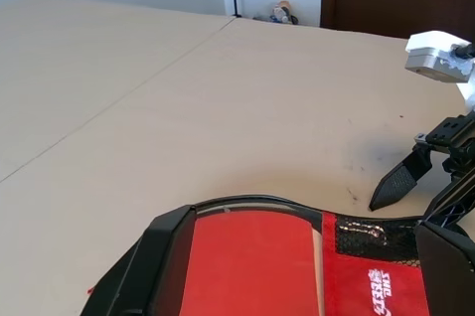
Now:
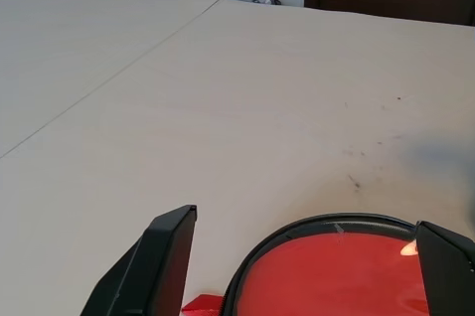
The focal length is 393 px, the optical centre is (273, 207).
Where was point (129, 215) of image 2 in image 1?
[142, 219]
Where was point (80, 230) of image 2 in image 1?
[97, 232]
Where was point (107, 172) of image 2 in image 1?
[124, 180]
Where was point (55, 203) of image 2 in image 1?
[75, 206]
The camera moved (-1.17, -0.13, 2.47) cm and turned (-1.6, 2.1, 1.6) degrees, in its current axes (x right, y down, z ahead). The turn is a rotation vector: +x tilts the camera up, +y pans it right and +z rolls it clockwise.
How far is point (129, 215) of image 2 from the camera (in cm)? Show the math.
Match in image 1: (142, 219)
Lens distortion: small
With the camera's turn undone = (142, 219) rotated by (1.6, -2.1, -1.6) degrees = (126, 212)
Parallax in x = 126 - 129 = -3 px, too small to triangulate
Depth by eye: about 32.8 cm
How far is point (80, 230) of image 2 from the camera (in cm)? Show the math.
Match in image 1: (97, 232)
Lens distortion: small
With the camera's turn undone = (97, 232) rotated by (1.6, -2.1, -1.6) degrees = (80, 227)
Parallax in y = 227 - 230 = -3 px, too small to triangulate
Depth by eye: about 31.5 cm
